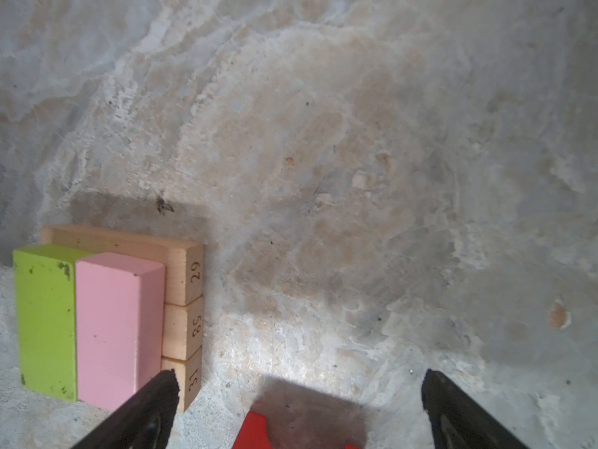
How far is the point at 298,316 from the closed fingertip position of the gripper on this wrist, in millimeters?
29

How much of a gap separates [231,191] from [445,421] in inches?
4.39

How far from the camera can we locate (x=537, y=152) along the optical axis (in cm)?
9.4

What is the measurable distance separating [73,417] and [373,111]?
0.755ft

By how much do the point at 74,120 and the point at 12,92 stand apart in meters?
0.037

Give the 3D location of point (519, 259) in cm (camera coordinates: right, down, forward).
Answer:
(8.6, 1.3, 9.8)

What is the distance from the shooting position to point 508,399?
10.3 cm

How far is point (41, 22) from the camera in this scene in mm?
124

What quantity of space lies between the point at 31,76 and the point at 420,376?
227 millimetres

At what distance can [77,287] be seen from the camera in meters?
0.102

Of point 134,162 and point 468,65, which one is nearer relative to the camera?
point 468,65

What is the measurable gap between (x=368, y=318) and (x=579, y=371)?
0.084 m

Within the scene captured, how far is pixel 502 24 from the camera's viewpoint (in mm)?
93

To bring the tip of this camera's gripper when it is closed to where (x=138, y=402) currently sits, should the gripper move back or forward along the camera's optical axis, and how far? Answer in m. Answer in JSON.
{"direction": "back", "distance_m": 0.018}

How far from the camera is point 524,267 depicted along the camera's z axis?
9.8 cm

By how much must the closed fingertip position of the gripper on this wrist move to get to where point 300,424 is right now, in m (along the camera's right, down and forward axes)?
(0.002, 0.038, 0.030)

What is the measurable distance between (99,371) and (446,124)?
0.556 feet

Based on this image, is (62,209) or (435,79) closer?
(435,79)

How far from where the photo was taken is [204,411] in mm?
130

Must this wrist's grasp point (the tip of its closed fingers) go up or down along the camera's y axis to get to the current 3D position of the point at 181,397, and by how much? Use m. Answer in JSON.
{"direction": "down", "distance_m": 0.021}

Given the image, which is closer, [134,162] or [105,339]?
[105,339]

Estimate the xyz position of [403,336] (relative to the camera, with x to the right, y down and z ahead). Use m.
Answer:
(0.046, 0.046, 0.108)

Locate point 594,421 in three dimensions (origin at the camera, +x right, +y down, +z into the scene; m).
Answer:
(0.121, 0.075, 0.098)

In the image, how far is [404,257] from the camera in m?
0.105

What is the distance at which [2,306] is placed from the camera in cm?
14.7
